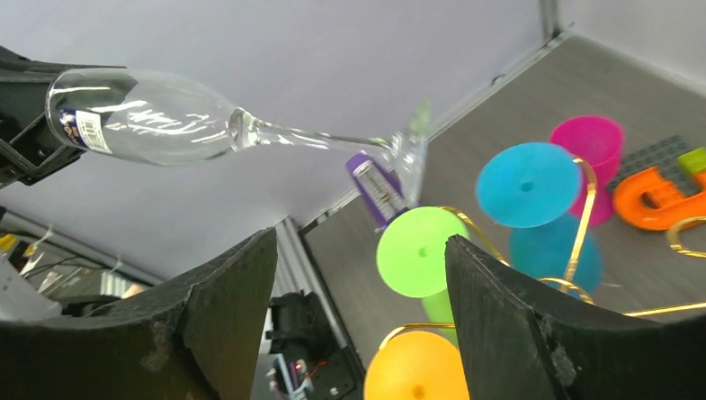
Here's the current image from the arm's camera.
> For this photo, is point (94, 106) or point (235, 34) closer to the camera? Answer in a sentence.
Comparing point (94, 106) with point (235, 34), the nearer to the camera is point (94, 106).
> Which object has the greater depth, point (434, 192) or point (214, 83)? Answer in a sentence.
Comparing point (214, 83) and point (434, 192), the more distant object is point (434, 192).
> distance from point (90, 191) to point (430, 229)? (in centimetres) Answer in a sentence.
The distance separating point (90, 191) and point (430, 229) is roughly 64.4cm.
